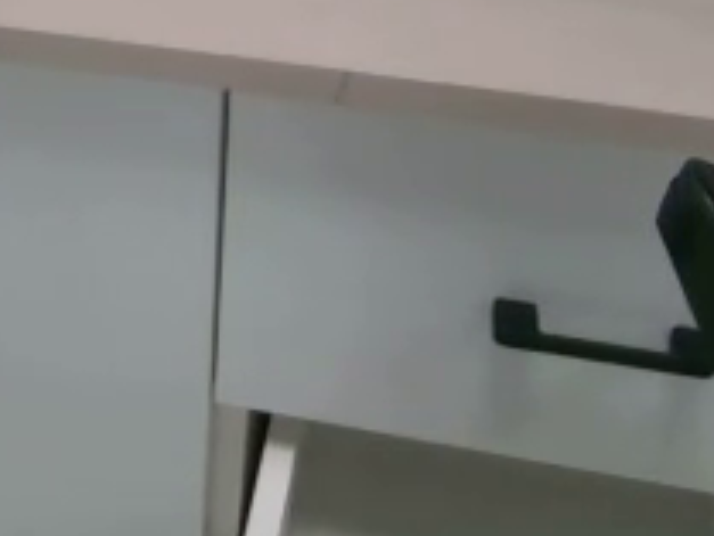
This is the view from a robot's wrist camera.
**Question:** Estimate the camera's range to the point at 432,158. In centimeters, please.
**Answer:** Somewhere near 50.3 centimeters.

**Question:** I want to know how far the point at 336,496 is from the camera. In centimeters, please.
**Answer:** The depth is 79.3 centimeters.

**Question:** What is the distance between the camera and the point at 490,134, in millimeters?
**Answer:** I'd say 492 millimeters.

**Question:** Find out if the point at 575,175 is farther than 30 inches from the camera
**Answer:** Nope

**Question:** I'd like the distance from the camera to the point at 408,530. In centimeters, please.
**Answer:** Somewhere near 78.7 centimeters.

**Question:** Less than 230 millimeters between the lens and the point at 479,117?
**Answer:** Nope

